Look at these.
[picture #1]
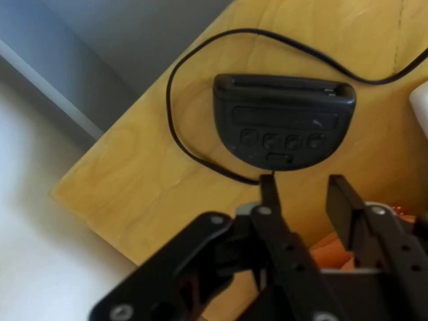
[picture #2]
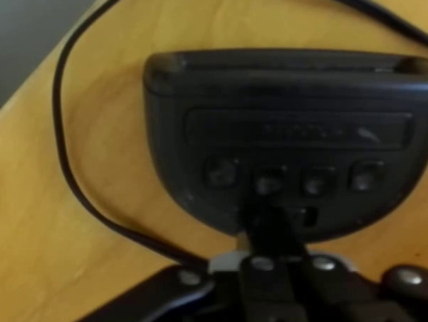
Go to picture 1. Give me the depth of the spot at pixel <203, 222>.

approximately 11.8 cm

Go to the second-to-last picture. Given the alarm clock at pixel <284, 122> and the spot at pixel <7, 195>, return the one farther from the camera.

the spot at pixel <7, 195>

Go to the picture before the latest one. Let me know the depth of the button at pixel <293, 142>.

approximately 21.9 cm

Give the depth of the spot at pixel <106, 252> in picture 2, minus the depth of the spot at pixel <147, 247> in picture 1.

-9.4 cm

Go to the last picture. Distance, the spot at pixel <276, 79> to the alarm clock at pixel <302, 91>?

approximately 0.8 cm

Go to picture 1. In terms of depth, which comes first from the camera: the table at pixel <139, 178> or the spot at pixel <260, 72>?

the spot at pixel <260, 72>

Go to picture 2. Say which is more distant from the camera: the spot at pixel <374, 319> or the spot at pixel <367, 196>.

the spot at pixel <367, 196>

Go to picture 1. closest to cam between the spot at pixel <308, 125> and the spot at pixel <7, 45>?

the spot at pixel <308, 125>

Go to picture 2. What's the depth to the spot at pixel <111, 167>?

approximately 20.6 cm

